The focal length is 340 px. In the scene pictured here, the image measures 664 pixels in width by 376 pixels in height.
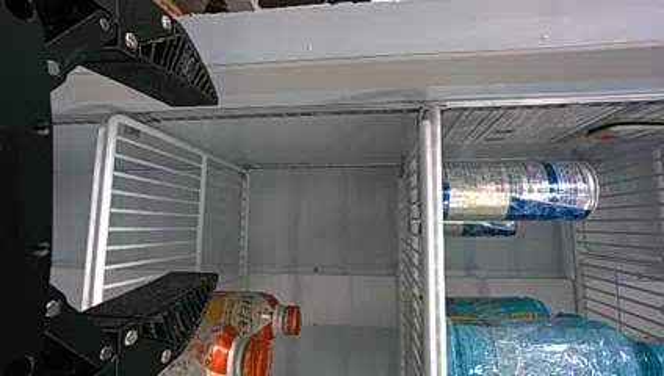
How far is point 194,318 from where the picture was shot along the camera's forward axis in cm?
13.7

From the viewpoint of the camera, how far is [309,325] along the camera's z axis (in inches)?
23.08

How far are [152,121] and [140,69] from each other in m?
0.24

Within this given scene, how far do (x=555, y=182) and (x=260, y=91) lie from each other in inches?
9.86

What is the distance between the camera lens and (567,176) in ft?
0.90

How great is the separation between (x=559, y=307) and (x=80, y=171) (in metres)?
0.90

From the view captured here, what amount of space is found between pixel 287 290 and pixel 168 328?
0.49 metres

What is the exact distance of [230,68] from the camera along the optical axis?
0.24 meters

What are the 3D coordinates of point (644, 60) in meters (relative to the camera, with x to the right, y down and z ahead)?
(0.197, -0.081, 0.217)

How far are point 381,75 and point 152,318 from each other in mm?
205

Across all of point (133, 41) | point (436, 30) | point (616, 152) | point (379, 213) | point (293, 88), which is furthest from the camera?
point (379, 213)

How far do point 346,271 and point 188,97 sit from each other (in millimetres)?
494

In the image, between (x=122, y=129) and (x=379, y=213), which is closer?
(x=122, y=129)

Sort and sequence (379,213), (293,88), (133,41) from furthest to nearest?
(379,213)
(293,88)
(133,41)

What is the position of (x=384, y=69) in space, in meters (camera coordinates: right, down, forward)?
(0.033, -0.081, 0.237)

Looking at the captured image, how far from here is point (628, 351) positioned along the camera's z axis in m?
0.28

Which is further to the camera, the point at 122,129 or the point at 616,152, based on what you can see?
the point at 616,152

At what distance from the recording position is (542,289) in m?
0.54

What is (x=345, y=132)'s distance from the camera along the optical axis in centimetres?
38.3

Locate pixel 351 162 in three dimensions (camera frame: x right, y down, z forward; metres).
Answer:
(0.023, -0.040, 0.559)

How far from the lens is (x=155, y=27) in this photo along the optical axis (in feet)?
0.39

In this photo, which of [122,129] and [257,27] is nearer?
[257,27]

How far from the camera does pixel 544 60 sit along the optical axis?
219 mm
